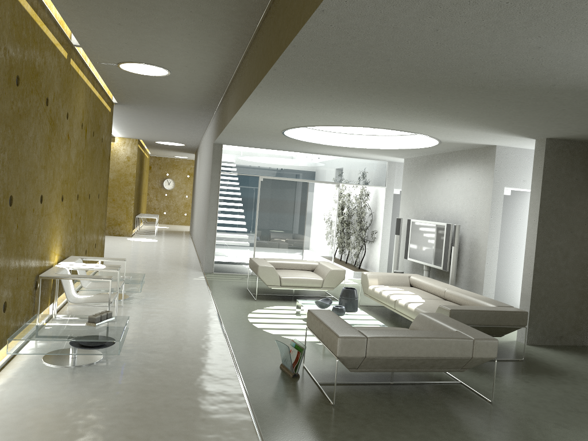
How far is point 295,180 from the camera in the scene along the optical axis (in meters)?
10.9

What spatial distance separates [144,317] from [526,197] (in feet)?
19.5

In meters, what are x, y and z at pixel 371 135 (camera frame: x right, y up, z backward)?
(1.40, 1.54, -9.19)

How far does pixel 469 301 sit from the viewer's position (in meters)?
6.57

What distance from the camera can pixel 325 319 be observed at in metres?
4.66

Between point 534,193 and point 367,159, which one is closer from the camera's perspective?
point 534,193

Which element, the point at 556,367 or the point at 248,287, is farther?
the point at 248,287

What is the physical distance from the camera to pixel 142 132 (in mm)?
15104

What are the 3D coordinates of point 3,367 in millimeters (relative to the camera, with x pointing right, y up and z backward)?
(-2526, -1274, -4423)

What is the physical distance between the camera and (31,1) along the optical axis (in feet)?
14.6

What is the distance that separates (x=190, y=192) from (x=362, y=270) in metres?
15.0

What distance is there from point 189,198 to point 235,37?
20.5 metres

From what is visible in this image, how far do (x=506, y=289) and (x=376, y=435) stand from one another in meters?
5.09

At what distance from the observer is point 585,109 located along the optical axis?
15.7ft

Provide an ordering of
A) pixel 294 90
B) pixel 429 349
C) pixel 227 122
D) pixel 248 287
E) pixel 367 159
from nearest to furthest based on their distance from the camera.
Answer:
1. pixel 429 349
2. pixel 294 90
3. pixel 227 122
4. pixel 248 287
5. pixel 367 159

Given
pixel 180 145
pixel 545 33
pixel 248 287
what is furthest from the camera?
pixel 180 145

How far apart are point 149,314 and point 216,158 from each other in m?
4.66

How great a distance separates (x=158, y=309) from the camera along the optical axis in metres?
7.00

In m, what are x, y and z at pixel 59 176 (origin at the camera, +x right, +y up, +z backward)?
(-2.75, 0.52, -5.97)

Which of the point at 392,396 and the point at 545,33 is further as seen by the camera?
the point at 392,396

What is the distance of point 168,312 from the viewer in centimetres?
692

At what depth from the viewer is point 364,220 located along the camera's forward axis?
1259 centimetres

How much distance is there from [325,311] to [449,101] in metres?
2.36
